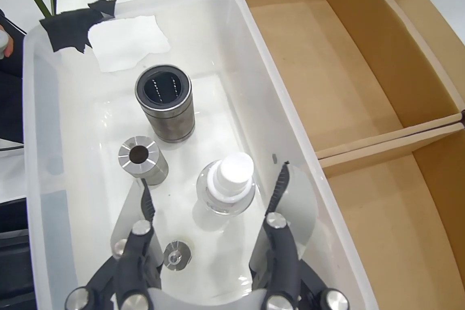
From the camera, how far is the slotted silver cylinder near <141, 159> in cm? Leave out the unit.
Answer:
18.2
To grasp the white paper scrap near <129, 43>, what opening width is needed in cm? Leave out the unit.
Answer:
4.7
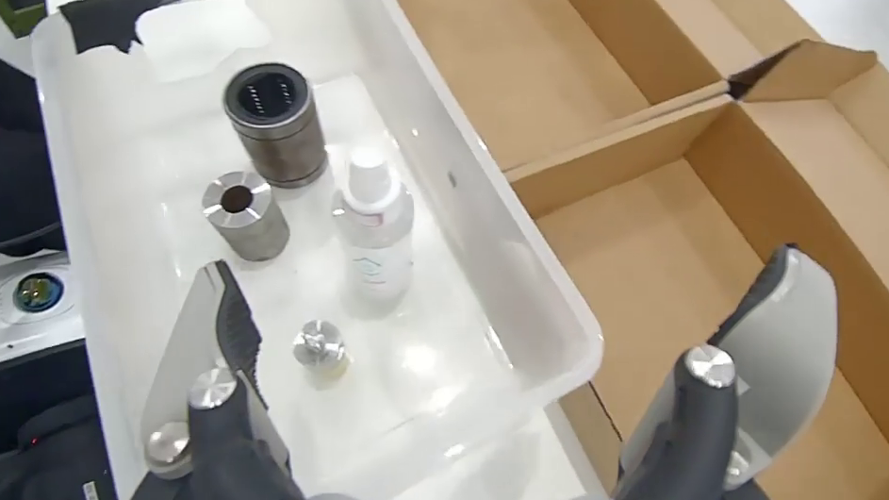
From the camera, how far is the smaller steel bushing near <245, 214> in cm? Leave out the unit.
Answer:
25.3
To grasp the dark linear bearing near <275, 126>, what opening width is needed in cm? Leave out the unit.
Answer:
5.0
